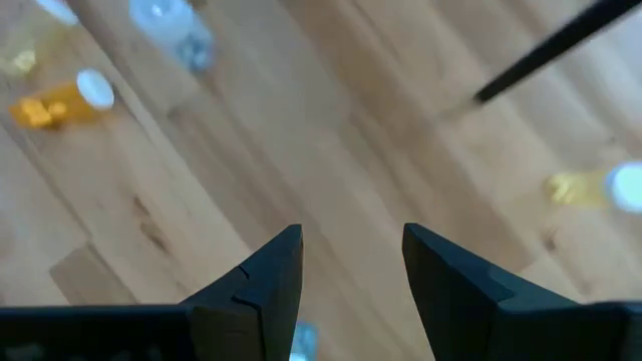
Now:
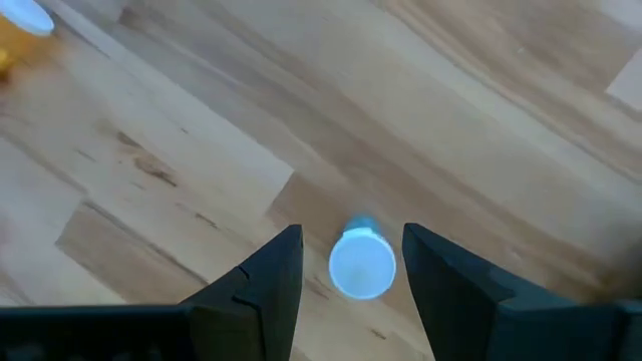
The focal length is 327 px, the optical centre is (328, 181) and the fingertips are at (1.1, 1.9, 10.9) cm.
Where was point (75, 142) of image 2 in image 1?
[97, 194]
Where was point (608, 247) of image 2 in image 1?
out of view
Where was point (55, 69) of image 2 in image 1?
[103, 134]
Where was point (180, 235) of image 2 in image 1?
[157, 293]
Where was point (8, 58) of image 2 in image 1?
[66, 112]
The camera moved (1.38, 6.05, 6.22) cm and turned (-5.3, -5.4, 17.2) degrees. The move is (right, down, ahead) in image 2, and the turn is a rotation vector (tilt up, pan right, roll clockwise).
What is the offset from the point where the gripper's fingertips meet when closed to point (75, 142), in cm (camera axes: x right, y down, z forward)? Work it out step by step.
Same point in image 1: (97, 194)
Lens distortion: small
Corrected for the turn = (97, 194) rotated by (5.3, 5.4, -17.2) degrees = (150, 223)
Disparity in y = 223 - 142 = 81 px
Pixels from centre = 223 - 181 = 42 px
Depth = (focal length * move down - pixels from centre * move ahead) / disparity = (327 * 6.05 - 42 * 6.22) / 81 = (1978.35 - 261.24) / 81 = 1717.11 / 81 = 21.2 cm
Right of the camera: about -16.6 cm
Down from the camera: about -2.5 cm
Offset = (right, down, depth) - fingertips = (-16.6, -2.5, 21.2) - (1.1, 1.9, 10.9) = (-17.7, -4.4, 10.3) cm
Is that point where the fingertips would close? no
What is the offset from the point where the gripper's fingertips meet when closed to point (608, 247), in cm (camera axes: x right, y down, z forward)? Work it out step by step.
Same point in image 1: out of view, so can't triangulate
Depth: about 17.9 cm
Right of the camera: about 15.5 cm
Down from the camera: about 3.7 cm
Offset = (right, down, depth) - fingertips = (15.5, 3.7, 17.9) - (1.1, 1.9, 10.9) = (14.4, 1.8, 7.0) cm
Is that point where the fingertips would close? no
